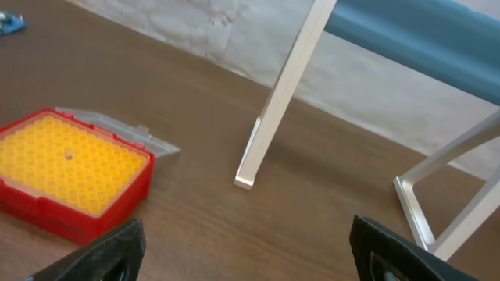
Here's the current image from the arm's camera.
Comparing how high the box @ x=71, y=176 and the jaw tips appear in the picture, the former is higher.
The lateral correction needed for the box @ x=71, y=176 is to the left.
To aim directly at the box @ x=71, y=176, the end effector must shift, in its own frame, down.
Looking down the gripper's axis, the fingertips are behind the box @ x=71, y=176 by 10.3 cm.
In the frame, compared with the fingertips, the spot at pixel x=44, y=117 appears higher.
